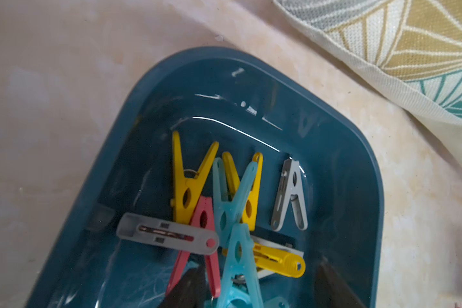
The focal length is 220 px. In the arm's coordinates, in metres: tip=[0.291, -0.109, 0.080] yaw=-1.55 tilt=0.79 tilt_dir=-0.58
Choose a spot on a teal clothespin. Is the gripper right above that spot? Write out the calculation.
Teal clothespin: pixel (241, 255)
Where the gripper would land: (222, 253)
Gap right in the picture ~ 0.011 m
Gap up in the picture ~ -0.002 m
Picture right, in the arm's axes = (cos(yaw), sin(yaw)) = (cos(-1.55), sin(-1.55)) = (0.021, -1.000)
Picture up, in the arm's axes = (-sin(yaw), cos(yaw)) = (1.000, 0.021)
Move = gap right * picture right + gap up * picture up = 0.011 * (0.021, -1.000) + (-0.002) * (1.000, 0.021) = (-0.002, -0.011) m
Goal = tip + move = (0.291, -0.109) + (-0.002, -0.011) = (0.289, -0.120) m
Length of the move = sqrt((-0.002)**2 + (-0.011)**2) = 0.011 m
Lined up (within 0.02 m)? 0.011 < 0.02, so yes
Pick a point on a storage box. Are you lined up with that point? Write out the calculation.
Storage box: pixel (200, 63)
Where the gripper would land: (222, 253)
Gap right in the picture ~ -0.027 m
Gap up in the picture ~ 0.089 m
Picture right, in the arm's axes = (cos(yaw), sin(yaw)) = (cos(-1.55), sin(-1.55)) = (0.021, -1.000)
Picture up, in the arm's axes = (-sin(yaw), cos(yaw)) = (1.000, 0.021)
Move = gap right * picture right + gap up * picture up = -0.027 * (0.021, -1.000) + 0.089 * (1.000, 0.021) = (0.088, 0.029) m
Goal = tip + move = (0.291, -0.109) + (0.088, 0.029) = (0.379, -0.080) m
Length of the move = sqrt(0.088**2 + 0.029**2) = 0.093 m
Lined up (within 0.02 m)? 0.093 >= 0.02, so no
